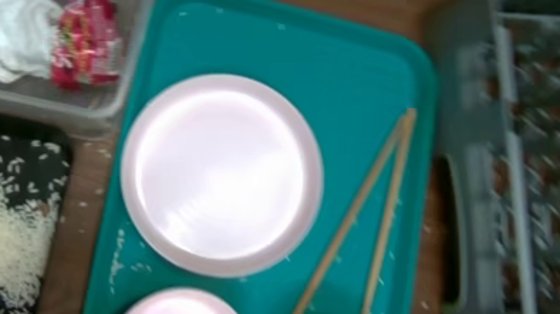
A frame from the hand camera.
the spot at pixel [400, 98] z distance from camera (metres): 0.510
sensor-to-spot at pixel [294, 104] distance (metres): 0.474
the spot at pixel [294, 104] to the spot at pixel [400, 98] dist (metres): 0.117
